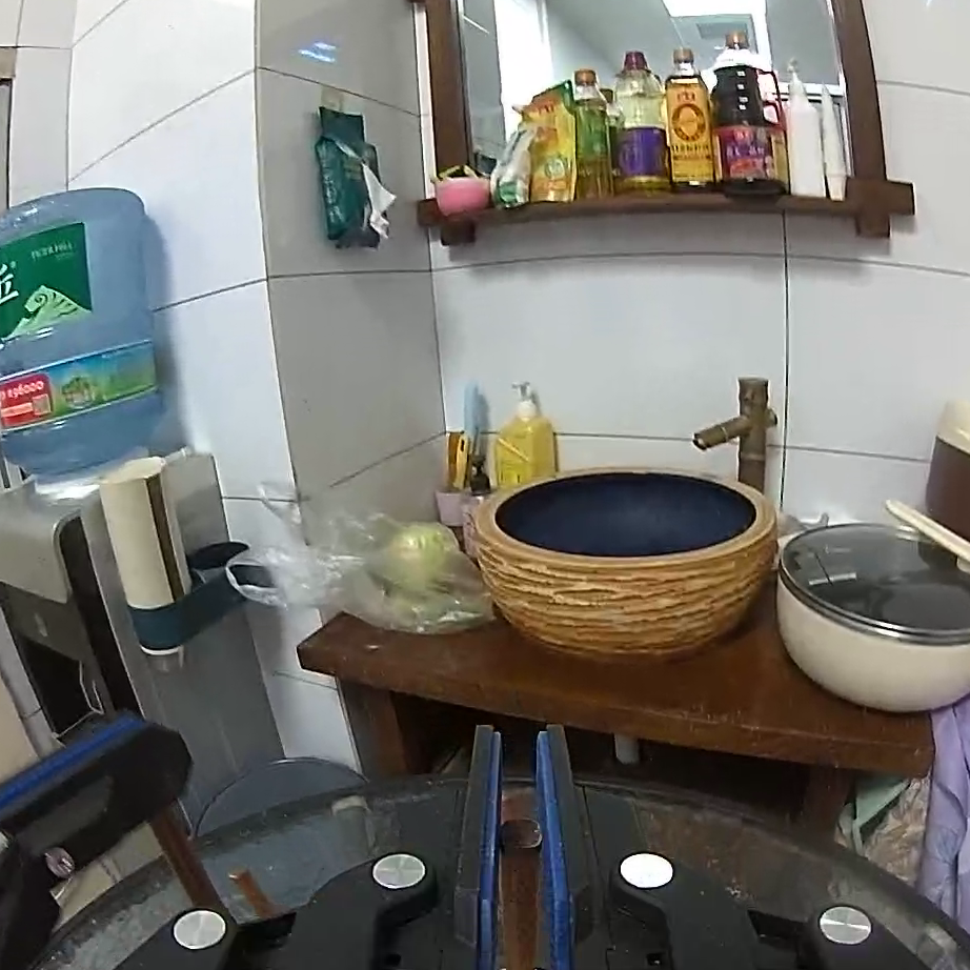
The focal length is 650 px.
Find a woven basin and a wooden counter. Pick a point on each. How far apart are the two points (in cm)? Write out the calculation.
Woven basin: pixel (626, 582), depth ≈ 66.3 cm
Wooden counter: pixel (621, 698), depth ≈ 69.5 cm
Difference in the image plane ≈ 12.7 cm
Depth difference = 69.5 - 66.3 = 3.2 cm
Total distance = √(difference in the image plane² + depth difference²) = √(12.7² + 3.2²) = 13.1 cm
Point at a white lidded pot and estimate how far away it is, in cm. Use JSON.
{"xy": [894, 624], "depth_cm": 54.9}
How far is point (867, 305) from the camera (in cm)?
80.3
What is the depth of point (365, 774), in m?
1.028
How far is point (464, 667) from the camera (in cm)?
77.6
